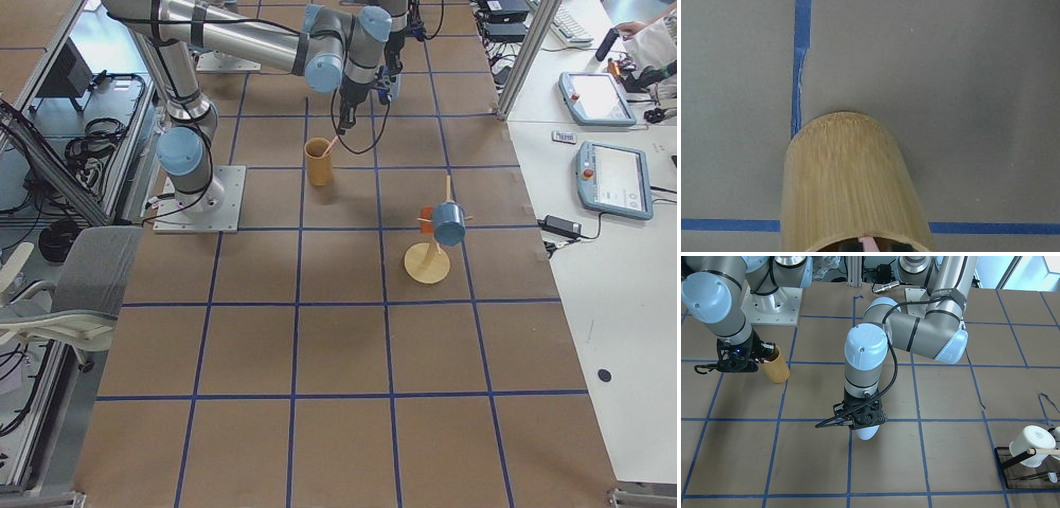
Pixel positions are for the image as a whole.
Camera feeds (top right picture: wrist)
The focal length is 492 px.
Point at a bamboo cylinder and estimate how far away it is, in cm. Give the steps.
Location: (844, 191)
Edges: (781, 228), (916, 196)
Size in pixels = √((916 - 781)² + (228 - 196)²) = 139 px
True size ≈ 7.4 cm
Distance = focal length · true size / size in pixels = 492 · 7.4 / 139 = 26.2 cm
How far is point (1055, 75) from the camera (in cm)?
33.0
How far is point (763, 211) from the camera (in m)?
0.360
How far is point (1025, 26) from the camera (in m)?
0.317
